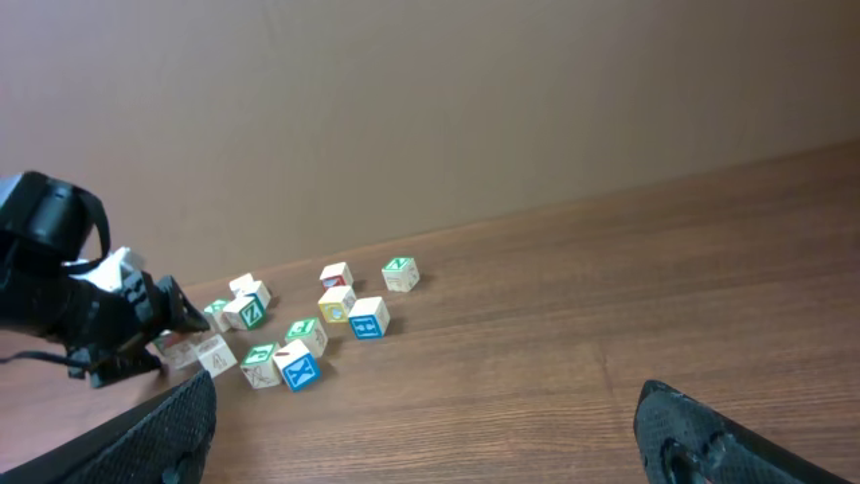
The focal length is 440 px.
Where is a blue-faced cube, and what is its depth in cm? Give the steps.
Position in the image: (368, 315)
Opposite edges: (369, 297), (369, 338)
Size in the image = 338 − 297 = 41 px
Actual size ≈ 4.1 cm
Distance from the camera = focal length × actual size ÷ size in the image = 440 × 4.1 ÷ 41 = 44.0 cm
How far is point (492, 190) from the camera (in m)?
0.604
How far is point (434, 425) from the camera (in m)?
0.326
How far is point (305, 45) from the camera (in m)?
0.540
